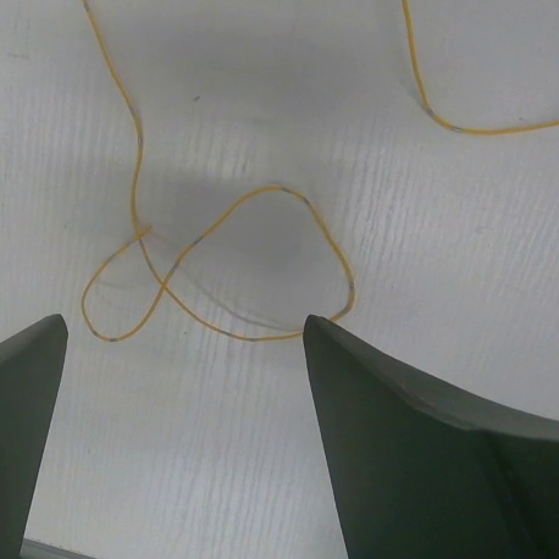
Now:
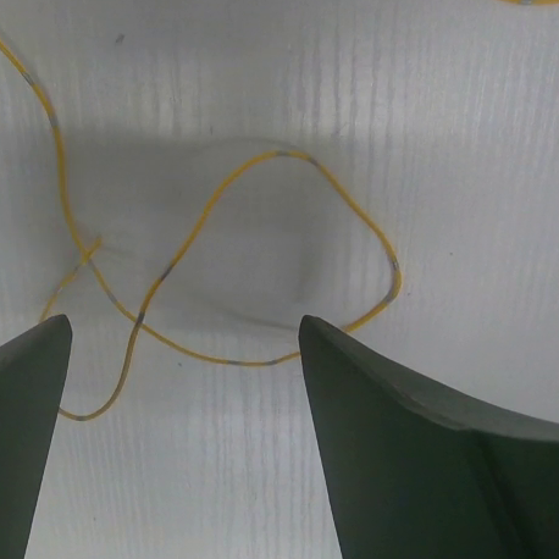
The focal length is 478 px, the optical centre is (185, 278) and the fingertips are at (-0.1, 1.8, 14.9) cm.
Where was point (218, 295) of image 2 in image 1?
[224, 279]
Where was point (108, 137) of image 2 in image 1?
[173, 159]
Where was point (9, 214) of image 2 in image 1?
[92, 197]
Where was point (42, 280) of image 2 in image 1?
[102, 247]
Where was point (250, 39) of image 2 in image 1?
[281, 115]
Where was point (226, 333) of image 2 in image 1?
[224, 311]
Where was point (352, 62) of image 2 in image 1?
[343, 143]
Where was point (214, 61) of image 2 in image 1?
[255, 124]
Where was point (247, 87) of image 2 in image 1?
[272, 144]
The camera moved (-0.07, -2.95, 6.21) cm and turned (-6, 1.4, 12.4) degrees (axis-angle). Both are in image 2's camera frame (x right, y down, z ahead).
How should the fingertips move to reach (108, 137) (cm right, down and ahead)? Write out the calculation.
Same point in image 1: (173, 159)
Lens distortion: small
With the camera's turn undone = (173, 159) rotated by (6, -1.4, -12.4) degrees = (129, 111)
Parallax in y = 111 - 137 = -26 px
Pixels from centre = 111 - 278 = -167 px
Depth = (focal length * move down - pixels from centre * move ahead) / parallax = (478 * (-2.95) - (-167) * 6.21) / (-26) = (-1410.1 - (-1037.07)) / (-26) = -373.03 / (-26) = 14.3 cm
Right of the camera = (x - centre x) * depth / focal length = (108 - 185) * 14.3 / 478 = -2.3 cm
Down from the camera = (y - centre y) * depth / focal length = (137 - 278) * 14.3 / 478 = -4.2 cm
Offset = (right, down, depth) - fingertips = (-2.3, -4.2, 14.3) - (-0.1, 1.8, 14.9) = (-2.2, -6.0, -0.6) cm
Between the fingers? no
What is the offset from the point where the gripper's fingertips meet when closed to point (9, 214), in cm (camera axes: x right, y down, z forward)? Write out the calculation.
Same point in image 1: (92, 197)
Lens distortion: small
With the camera's turn undone = (92, 197) rotated by (6, -1.4, -12.4) degrees = (57, 168)
Parallax in x = 57 - 9 = 48 px
Pixels from centre = 57 - 185 = -128 px
Depth = (focal length * move right - pixels from centre * move ahead) / parallax = (478 * (-0.07) - (-128) * 6.21) / 48 = (-33.46 - (-794.88)) / 48 = 761.42 / 48 = 15.9 cm
Right of the camera = (x - centre x) * depth / focal length = (9 - 185) * 15.9 / 478 = -5.9 cm
Down from the camera = (y - centre y) * depth / focal length = (214 - 278) * 15.9 / 478 = -2.1 cm
Offset = (right, down, depth) - fingertips = (-5.9, -2.1, 15.9) - (-0.1, 1.8, 14.9) = (-5.8, -3.9, 1.0) cm
Between the fingers? no
